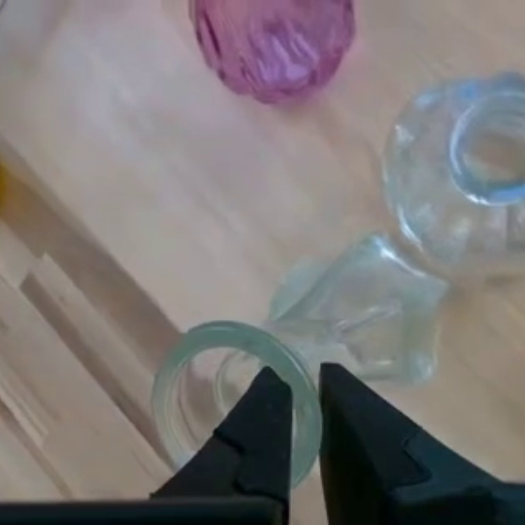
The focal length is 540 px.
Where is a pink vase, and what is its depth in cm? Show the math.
Position in the image: (276, 42)
Edge pixels: (202, 52), (345, 52)
Apparent size = 345 - 202 = 143 px
Real size ≈ 5.3 cm
Distance = focal length × real size / apparent size = 540 × 5.3 / 143 = 20.0 cm
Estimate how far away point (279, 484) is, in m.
0.061
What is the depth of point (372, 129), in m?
0.222
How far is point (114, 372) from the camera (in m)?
0.442
